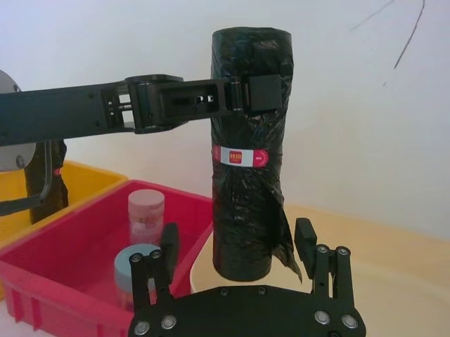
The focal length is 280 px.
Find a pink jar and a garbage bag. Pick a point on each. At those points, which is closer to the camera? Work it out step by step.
Pink jar: at (145, 203), depth ≈ 37.2 cm
Garbage bag: at (252, 232), depth ≈ 17.0 cm
Comparison: 17.0 < 37.2
Closer: garbage bag
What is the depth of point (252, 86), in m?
0.138
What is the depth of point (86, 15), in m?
0.525
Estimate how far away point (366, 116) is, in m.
0.429
